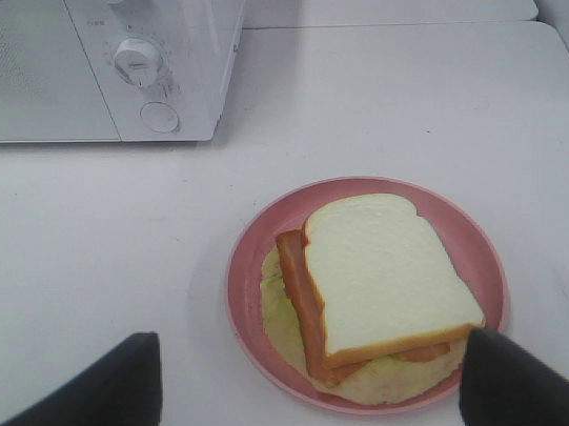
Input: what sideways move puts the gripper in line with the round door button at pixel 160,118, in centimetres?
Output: Left 13.5 cm
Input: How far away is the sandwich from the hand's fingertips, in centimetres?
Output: 23.1 cm
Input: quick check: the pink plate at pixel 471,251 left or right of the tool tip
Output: Right
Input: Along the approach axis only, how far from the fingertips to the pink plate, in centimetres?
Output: 28.2 cm
